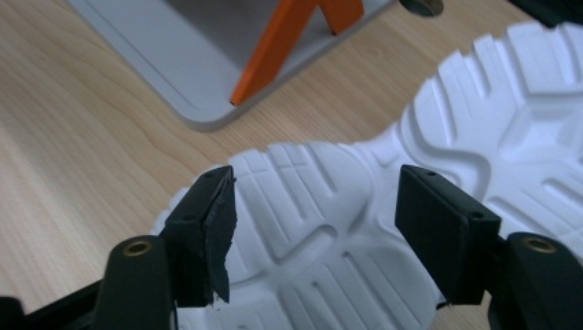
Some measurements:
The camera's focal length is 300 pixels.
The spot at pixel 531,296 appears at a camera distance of 0.050 meters.
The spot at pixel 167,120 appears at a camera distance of 0.209 meters.
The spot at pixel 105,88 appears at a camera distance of 0.212 meters.
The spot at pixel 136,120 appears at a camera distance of 0.205 meters.
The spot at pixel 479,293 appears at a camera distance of 0.069 meters.
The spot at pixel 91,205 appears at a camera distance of 0.179 meters.
